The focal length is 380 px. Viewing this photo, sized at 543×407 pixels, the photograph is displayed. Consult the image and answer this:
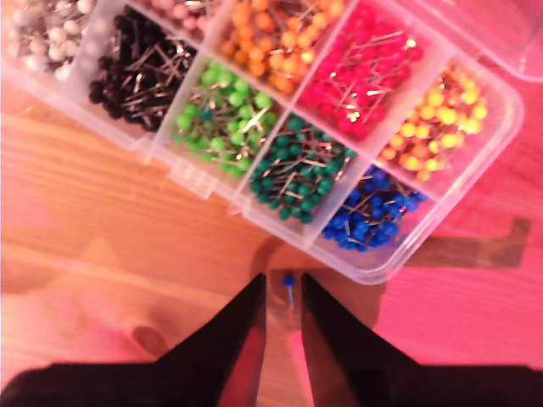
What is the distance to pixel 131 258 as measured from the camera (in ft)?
0.440

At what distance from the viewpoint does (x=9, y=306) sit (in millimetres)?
144

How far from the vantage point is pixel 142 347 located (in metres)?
0.148

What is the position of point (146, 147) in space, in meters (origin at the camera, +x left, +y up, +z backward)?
(0.034, 0.015, -0.100)

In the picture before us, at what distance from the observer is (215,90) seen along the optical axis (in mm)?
101

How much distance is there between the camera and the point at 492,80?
0.094 m

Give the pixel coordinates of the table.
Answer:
(103, 220)

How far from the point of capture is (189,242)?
131 mm

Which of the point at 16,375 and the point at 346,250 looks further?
the point at 16,375

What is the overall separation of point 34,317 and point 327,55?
14.0 cm

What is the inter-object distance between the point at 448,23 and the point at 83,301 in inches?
5.77

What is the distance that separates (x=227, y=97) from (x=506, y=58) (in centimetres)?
7.6

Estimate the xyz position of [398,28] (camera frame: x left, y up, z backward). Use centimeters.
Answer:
(-3.1, 4.5, -9.8)

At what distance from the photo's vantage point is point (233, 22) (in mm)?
97

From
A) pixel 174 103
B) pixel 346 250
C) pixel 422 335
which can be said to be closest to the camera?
pixel 174 103

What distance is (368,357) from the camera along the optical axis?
8.0 centimetres

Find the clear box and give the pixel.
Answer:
[501, 127]

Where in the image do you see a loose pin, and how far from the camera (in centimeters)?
(288,281), 13.3 centimeters

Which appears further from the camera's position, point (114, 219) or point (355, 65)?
point (114, 219)

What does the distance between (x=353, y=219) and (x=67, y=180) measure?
3.63 inches
